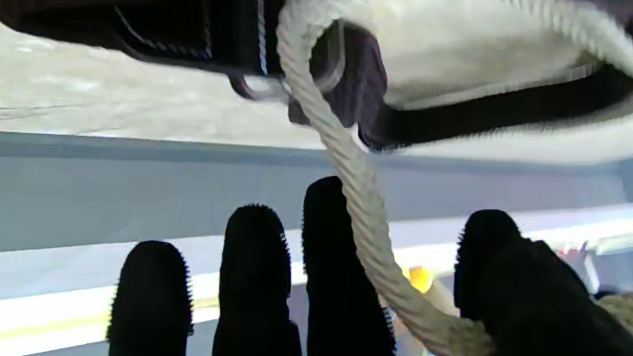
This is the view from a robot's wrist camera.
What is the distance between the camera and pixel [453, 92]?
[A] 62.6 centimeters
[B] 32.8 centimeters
B
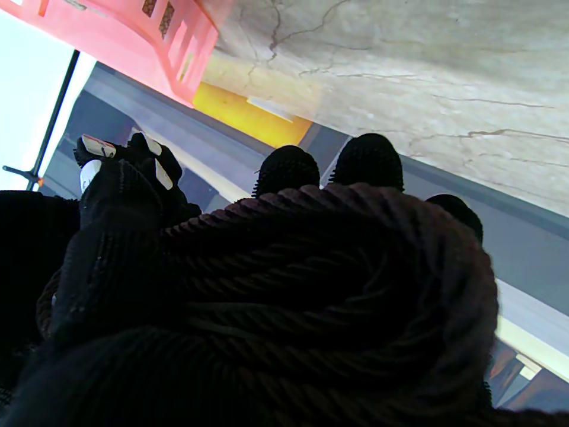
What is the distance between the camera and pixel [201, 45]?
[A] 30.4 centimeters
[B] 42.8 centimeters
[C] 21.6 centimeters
A
